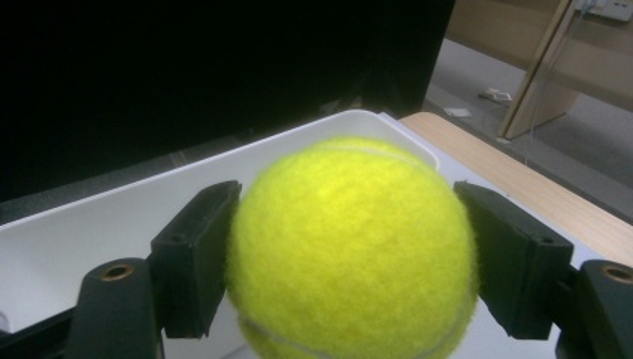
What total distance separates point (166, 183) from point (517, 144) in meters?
1.725

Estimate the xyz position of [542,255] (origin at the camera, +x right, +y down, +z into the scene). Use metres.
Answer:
(0.046, 0.016, 0.066)

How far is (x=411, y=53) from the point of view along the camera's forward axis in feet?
3.983

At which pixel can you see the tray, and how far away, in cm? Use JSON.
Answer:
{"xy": [112, 217], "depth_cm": 20.5}

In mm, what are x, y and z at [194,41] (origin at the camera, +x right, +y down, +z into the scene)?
(-367, -418, 980)

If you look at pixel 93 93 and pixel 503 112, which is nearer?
pixel 93 93

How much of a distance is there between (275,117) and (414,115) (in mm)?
930

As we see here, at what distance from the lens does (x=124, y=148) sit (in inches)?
44.08

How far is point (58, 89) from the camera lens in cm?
89.8

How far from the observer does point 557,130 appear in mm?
1654

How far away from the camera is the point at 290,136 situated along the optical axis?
25.4cm

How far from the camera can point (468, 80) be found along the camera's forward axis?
206.7cm

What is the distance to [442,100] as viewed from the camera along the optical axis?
185.6 centimetres

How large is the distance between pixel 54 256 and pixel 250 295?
0.622ft

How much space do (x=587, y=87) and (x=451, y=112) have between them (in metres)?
0.592

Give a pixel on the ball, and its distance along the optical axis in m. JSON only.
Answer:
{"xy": [351, 247], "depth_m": 0.057}

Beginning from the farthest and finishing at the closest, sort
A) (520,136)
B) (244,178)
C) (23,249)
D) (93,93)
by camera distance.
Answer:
(520,136) > (93,93) > (244,178) > (23,249)

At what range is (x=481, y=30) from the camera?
1.512m

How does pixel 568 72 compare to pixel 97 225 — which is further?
pixel 568 72
